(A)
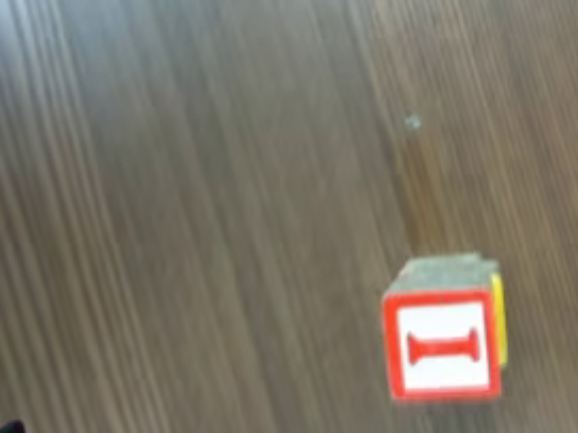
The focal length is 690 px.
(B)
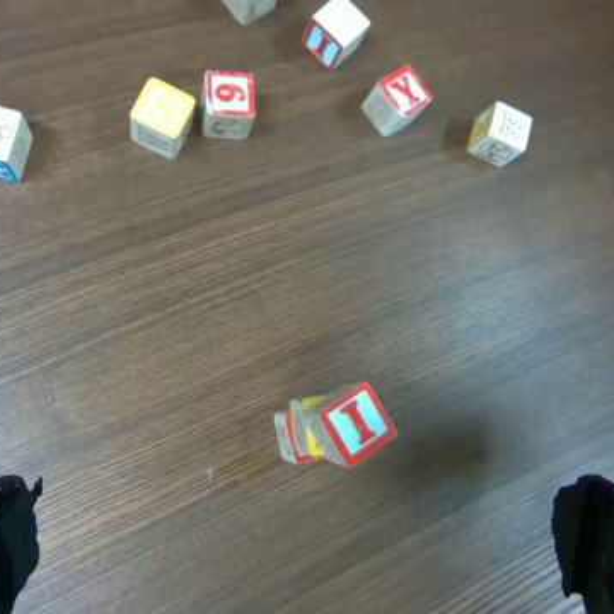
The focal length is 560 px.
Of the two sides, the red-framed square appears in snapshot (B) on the left.
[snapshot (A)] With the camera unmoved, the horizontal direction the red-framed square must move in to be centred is left.
